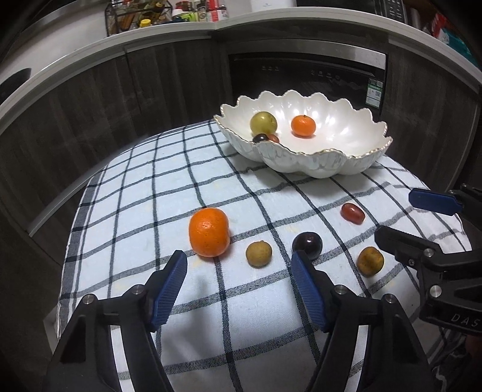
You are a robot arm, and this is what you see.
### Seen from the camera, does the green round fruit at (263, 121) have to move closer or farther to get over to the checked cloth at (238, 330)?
Closer.

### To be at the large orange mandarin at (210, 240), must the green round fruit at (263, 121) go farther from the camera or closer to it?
Closer.

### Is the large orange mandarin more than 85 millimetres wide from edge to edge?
No.

